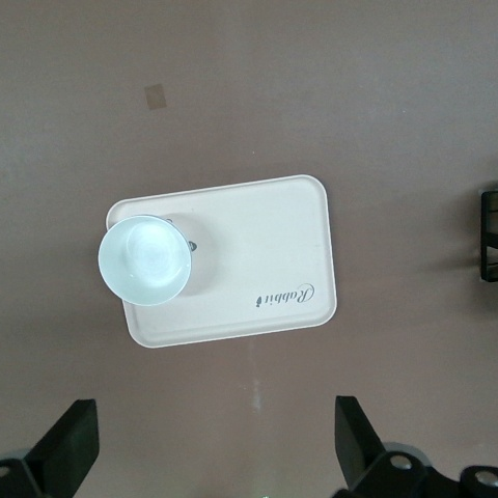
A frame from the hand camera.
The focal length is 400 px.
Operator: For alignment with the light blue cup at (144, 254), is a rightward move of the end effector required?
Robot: no
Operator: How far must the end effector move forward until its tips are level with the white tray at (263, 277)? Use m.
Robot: 0.419 m
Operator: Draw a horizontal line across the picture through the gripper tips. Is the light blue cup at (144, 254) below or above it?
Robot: above
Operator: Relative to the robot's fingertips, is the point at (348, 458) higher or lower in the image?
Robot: lower
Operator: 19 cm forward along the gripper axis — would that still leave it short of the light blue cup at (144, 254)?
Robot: yes
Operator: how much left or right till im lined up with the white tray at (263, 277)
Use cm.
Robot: 3.7 cm right
